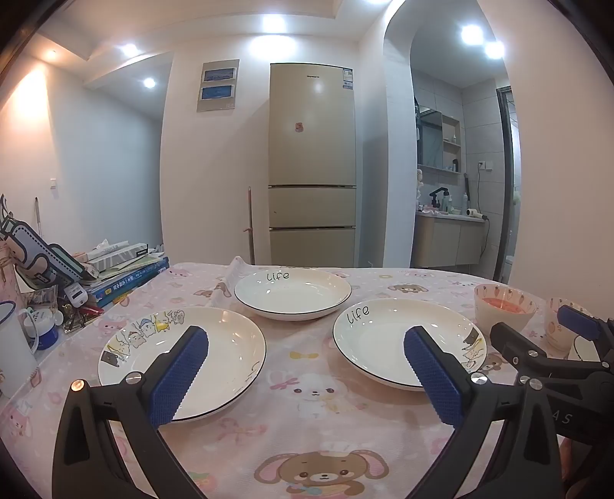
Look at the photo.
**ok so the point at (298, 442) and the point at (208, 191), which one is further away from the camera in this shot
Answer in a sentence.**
The point at (208, 191) sits farther back.

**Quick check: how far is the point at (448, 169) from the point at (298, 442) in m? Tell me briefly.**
Straight line: 2.45 metres.

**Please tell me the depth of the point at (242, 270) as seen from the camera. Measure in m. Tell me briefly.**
Roughly 0.57 metres.

